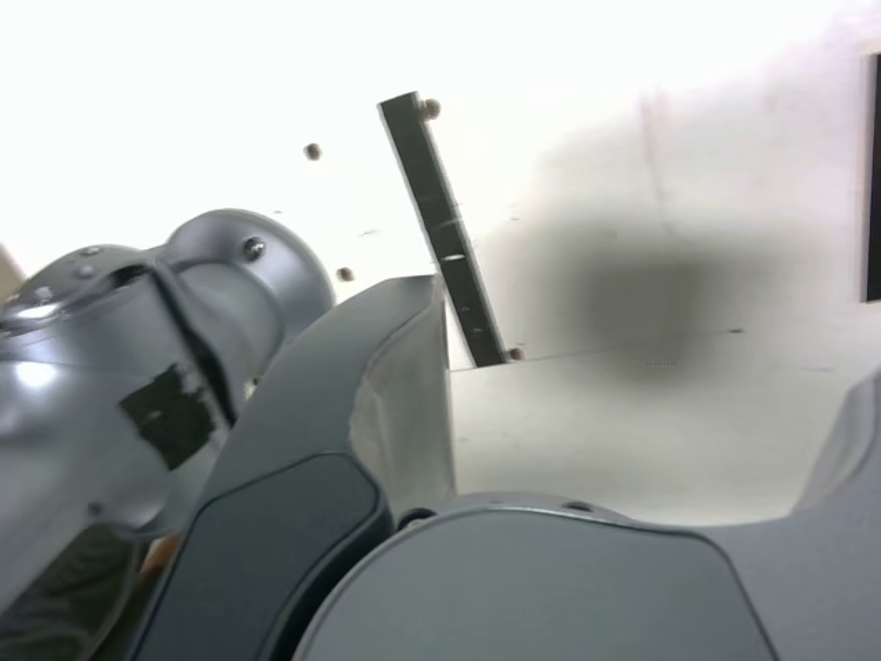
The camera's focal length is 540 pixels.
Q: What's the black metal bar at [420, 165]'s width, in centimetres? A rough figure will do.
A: 2cm.
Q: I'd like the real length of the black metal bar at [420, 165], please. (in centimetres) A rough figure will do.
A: 15cm.
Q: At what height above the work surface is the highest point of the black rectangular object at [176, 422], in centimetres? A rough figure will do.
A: 12cm.
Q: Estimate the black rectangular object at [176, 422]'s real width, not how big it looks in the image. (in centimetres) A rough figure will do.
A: 3cm.
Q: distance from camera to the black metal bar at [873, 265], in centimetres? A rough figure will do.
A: 23cm.
